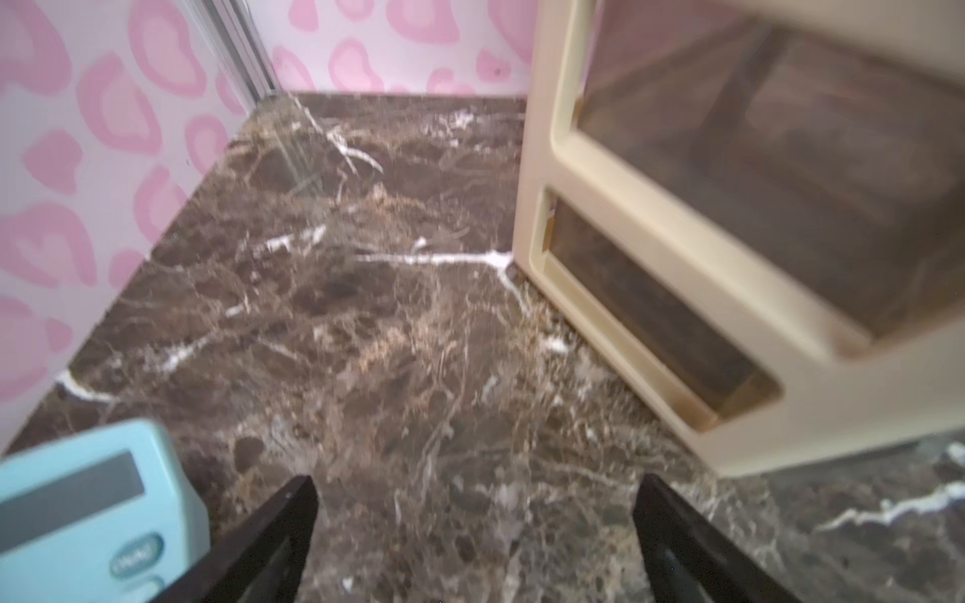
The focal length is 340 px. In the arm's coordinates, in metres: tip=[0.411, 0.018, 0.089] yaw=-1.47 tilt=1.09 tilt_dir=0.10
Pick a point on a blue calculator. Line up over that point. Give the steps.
Blue calculator: pixel (102, 507)
Going straight down, the gripper lands at: (469, 518)
Gap right in the picture ≈ -0.147 m
Gap up in the picture ≈ 0.001 m
Picture right, in the arm's axes = (cos(yaw), sin(yaw)) = (cos(-1.47), sin(-1.47)) = (0.101, -0.995)
Picture up, in the arm's axes = (-sin(yaw), cos(yaw)) = (0.995, 0.101)
Move = gap right * picture right + gap up * picture up = -0.147 * (0.101, -0.995) + 0.001 * (0.995, 0.101) = (-0.014, 0.146) m
Target = tip + move = (0.411, 0.018) + (-0.014, 0.146) = (0.397, 0.164) m
Length of the move = sqrt((-0.014)^2 + 0.146^2) = 0.147 m
Already lined up (within 0.02 m)? 0.147 >= 0.02, so no
